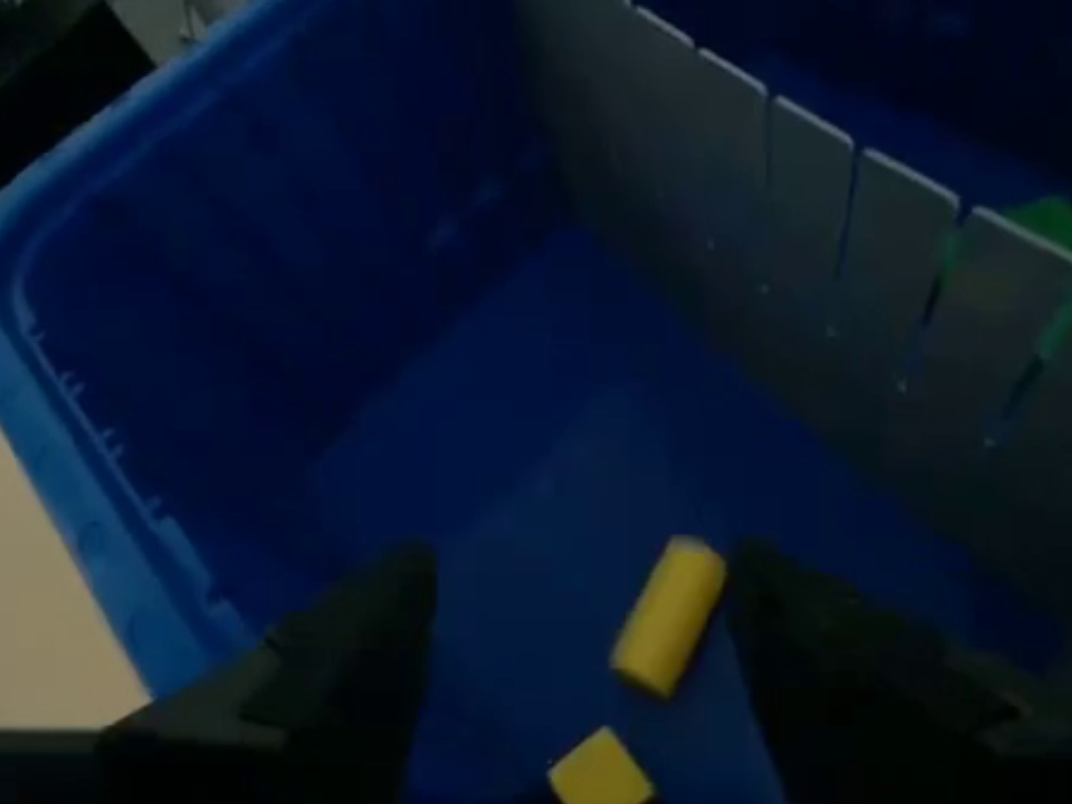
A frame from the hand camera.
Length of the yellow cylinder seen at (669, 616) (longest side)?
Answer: approximately 65 millimeters
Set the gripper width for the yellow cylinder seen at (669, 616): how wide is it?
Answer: approximately 29 millimeters
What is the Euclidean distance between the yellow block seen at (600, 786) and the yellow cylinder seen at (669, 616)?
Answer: approximately 73 millimeters
